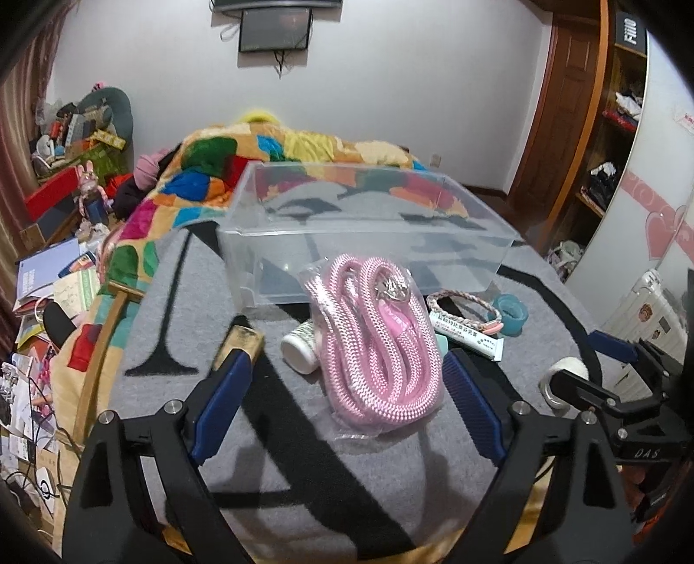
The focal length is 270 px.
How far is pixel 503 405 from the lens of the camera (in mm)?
68

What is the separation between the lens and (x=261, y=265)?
0.605 feet

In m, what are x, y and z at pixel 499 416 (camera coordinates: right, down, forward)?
(0.046, 0.041, 0.063)

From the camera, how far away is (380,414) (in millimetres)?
129

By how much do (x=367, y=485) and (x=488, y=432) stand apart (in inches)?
3.63

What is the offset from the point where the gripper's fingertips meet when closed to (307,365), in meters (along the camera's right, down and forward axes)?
(-0.024, 0.018, 0.030)

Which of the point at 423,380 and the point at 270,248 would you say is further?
the point at 270,248

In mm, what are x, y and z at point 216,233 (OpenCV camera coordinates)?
(-157, -57, 289)

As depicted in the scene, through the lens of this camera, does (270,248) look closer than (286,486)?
No

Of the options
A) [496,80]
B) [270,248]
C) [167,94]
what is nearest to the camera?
[270,248]

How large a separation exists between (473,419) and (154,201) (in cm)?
69.0

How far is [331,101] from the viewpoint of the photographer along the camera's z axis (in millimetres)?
1416

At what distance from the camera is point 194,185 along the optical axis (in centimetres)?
56.0

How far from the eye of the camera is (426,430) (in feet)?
0.480

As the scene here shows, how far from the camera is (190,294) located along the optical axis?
0.211 meters

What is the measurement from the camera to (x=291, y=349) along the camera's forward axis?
162 mm

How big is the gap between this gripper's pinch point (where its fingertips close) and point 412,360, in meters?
0.057

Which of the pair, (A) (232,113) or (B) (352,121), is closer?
(A) (232,113)

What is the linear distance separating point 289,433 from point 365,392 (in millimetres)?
54

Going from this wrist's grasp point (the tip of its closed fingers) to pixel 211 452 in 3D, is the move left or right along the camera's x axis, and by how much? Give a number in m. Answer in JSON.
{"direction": "left", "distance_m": 0.041}

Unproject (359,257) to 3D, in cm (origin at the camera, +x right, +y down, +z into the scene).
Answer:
(0.9, -1.8, 19.6)

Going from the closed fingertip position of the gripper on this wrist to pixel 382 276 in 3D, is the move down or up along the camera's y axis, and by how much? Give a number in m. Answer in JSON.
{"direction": "up", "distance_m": 0.038}

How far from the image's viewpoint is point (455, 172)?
1.996m

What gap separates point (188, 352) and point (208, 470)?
90mm

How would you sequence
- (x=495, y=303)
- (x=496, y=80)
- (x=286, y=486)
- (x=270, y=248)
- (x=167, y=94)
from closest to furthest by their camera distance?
(x=286, y=486)
(x=270, y=248)
(x=495, y=303)
(x=167, y=94)
(x=496, y=80)

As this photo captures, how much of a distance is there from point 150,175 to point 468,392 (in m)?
1.015
